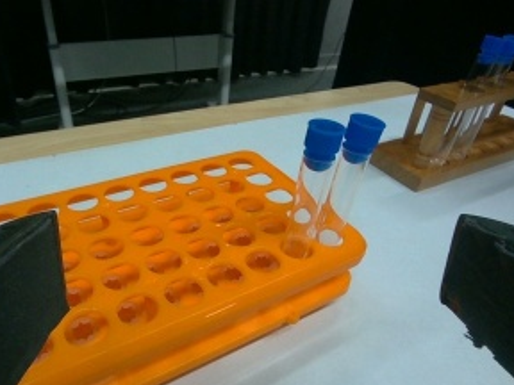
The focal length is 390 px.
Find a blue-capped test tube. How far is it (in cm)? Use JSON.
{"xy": [325, 132], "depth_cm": 16.3}
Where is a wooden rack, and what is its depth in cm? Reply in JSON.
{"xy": [511, 138], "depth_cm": 42.7}
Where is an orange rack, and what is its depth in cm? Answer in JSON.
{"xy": [186, 284], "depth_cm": 18.5}
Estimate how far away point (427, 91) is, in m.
0.320
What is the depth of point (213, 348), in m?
0.189
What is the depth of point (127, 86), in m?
2.182
